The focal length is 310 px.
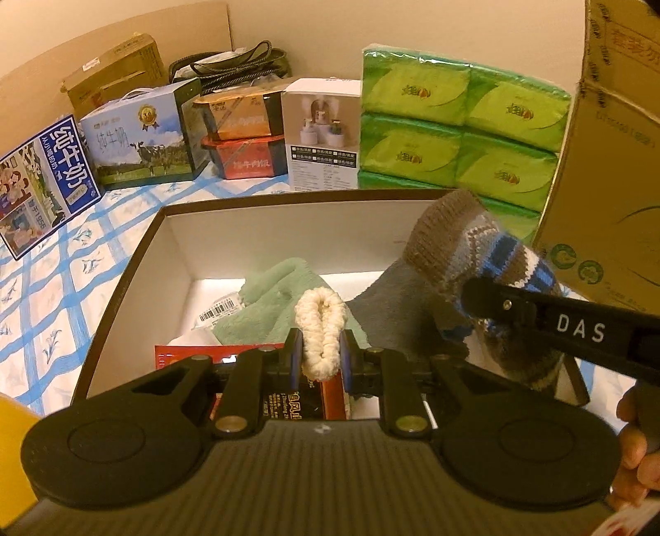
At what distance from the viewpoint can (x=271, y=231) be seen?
33.0 centimetres

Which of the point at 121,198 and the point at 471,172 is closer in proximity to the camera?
the point at 471,172

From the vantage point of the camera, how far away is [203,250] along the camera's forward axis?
1.131ft

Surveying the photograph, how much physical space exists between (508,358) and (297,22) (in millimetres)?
1361

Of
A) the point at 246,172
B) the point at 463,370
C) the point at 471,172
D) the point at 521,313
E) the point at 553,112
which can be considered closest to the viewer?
the point at 463,370

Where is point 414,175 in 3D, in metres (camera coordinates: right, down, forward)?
(0.122, -0.113, 0.385)

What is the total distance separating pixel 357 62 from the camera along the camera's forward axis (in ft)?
3.10

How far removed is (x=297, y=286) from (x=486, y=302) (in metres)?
0.17

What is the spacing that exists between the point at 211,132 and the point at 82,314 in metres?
0.40

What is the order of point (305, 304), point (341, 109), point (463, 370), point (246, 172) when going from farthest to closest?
point (246, 172)
point (341, 109)
point (305, 304)
point (463, 370)

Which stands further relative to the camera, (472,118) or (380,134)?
(380,134)

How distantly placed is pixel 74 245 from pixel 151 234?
1.174ft

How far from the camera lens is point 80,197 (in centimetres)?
54.1

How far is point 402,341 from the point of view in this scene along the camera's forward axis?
0.888 ft

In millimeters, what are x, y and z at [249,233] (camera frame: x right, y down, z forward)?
(-79, -30, 330)

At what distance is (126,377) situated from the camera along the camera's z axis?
0.21 metres

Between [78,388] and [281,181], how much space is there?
19.18 inches

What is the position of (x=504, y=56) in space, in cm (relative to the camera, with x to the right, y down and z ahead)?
(51.1, -57.1, 60.3)

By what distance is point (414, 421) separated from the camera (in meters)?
0.06

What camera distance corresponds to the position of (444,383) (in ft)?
0.25

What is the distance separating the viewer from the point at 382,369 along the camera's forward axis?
9.0cm

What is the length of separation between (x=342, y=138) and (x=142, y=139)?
1.400 feet

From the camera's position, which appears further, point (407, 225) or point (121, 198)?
point (121, 198)
